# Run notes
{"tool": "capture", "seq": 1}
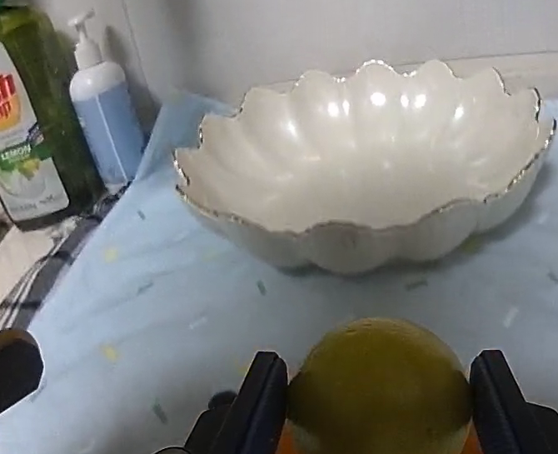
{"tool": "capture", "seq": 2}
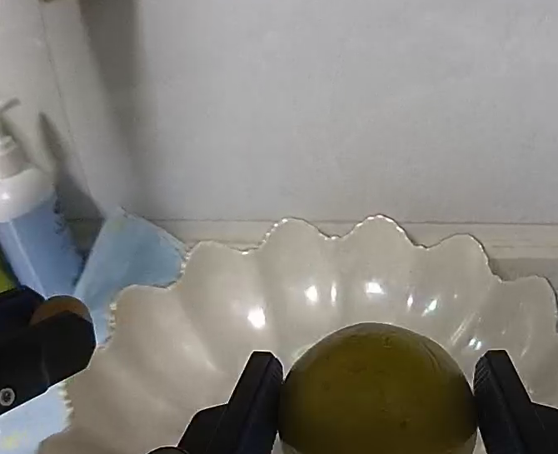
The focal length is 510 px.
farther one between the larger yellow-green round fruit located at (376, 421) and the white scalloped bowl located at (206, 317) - The white scalloped bowl.
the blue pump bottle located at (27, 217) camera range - 36.0 cm.
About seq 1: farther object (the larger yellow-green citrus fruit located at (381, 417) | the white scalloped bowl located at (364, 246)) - The white scalloped bowl.
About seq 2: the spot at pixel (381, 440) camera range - 9.9 cm.
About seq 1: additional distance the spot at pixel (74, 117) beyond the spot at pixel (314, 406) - 37.7 cm.
